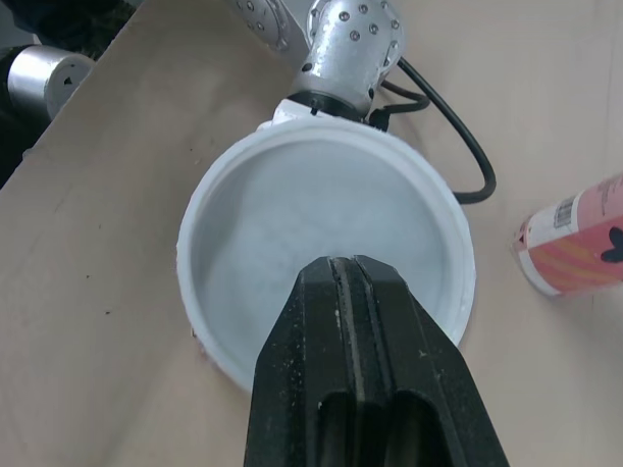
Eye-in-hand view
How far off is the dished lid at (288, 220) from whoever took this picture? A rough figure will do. 11 centimetres
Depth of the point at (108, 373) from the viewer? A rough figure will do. 20 centimetres
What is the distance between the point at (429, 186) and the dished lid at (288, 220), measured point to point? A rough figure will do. 4 centimetres
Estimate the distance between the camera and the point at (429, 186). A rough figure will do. 10 centimetres
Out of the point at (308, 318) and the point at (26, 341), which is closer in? The point at (308, 318)
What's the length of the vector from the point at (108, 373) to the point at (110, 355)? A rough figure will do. 1 centimetre
